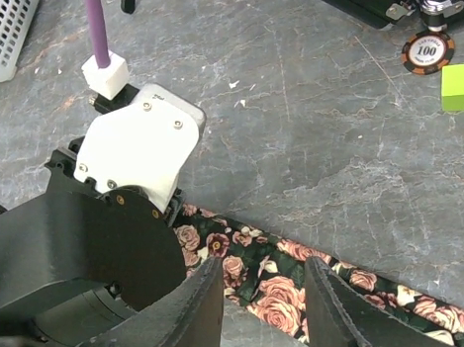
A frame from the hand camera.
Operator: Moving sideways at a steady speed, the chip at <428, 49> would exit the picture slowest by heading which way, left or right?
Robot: Left.
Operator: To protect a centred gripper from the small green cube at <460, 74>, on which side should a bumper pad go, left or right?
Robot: Right.
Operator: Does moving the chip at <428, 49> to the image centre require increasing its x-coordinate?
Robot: No.
